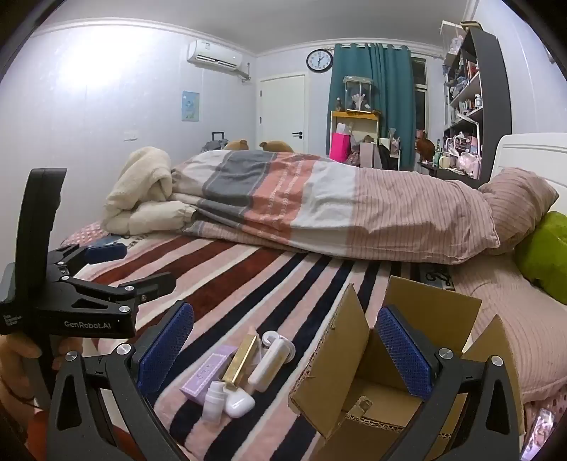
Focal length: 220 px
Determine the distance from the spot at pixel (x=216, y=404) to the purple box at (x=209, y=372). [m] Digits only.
0.050
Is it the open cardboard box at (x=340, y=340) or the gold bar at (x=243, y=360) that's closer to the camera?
open cardboard box
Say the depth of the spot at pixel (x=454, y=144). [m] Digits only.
1.436
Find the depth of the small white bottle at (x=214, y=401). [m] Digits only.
0.206
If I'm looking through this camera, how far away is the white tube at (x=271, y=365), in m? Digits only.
0.271
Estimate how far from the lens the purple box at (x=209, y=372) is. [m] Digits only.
0.245
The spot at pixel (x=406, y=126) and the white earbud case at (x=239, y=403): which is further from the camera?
spot at pixel (x=406, y=126)
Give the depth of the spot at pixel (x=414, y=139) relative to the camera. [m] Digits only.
2.172
